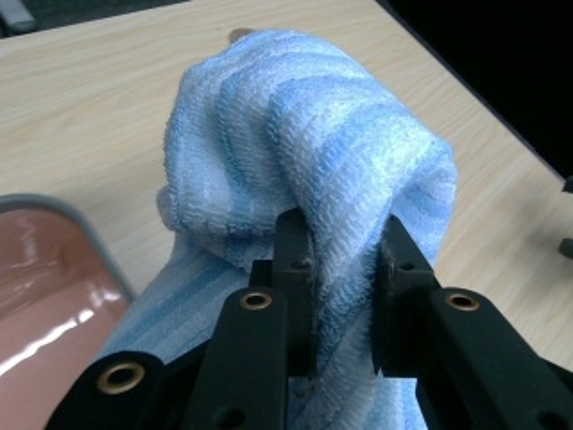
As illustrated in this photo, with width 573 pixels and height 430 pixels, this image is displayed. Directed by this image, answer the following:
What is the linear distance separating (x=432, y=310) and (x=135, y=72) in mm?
405

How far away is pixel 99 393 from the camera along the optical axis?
2.16 inches

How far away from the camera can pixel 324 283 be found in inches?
3.37

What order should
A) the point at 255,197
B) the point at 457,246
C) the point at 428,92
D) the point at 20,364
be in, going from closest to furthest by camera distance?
the point at 255,197 < the point at 20,364 < the point at 457,246 < the point at 428,92

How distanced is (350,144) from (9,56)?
40.6 centimetres

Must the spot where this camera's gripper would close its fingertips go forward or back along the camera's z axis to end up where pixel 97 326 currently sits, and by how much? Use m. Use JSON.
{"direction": "forward", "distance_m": 0.164}

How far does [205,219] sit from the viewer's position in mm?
112

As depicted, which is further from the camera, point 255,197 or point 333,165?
point 255,197

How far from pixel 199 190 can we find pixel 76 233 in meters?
0.16

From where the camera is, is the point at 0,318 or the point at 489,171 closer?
the point at 0,318

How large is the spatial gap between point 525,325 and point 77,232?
404 mm

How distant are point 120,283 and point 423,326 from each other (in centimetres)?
18.2

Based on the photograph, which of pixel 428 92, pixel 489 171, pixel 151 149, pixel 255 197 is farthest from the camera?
pixel 428 92

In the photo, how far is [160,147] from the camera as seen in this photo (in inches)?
14.26

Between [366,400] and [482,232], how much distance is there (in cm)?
39.6

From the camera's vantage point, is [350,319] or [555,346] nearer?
[350,319]

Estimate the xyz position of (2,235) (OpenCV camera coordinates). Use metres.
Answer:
(-0.165, 0.012, 0.232)

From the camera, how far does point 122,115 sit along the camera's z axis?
368 millimetres

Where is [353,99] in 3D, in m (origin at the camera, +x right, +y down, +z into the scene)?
(0.017, -0.029, 0.098)

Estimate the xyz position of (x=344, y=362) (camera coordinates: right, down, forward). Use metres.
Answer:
(0.013, 0.032, 0.085)

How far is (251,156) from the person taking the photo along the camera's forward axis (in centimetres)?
10.7

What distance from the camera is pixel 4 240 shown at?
0.770ft

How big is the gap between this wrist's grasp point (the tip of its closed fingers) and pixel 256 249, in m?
0.02

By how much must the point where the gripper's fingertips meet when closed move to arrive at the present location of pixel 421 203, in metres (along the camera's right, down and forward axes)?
(0.028, -0.011, 0.005)

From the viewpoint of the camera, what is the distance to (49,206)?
0.727 feet

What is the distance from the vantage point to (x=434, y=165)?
0.10m

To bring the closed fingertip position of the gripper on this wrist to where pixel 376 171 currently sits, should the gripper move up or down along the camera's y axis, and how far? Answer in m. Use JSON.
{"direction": "up", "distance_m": 0.017}
